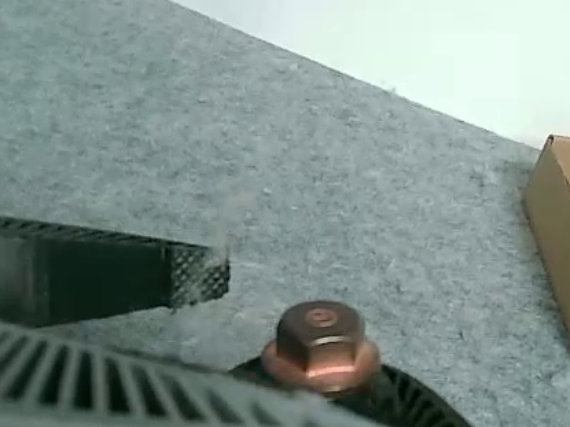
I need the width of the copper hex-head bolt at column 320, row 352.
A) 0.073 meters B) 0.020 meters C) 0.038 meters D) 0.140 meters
B)
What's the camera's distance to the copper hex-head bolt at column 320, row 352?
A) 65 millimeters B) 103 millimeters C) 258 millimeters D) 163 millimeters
B)
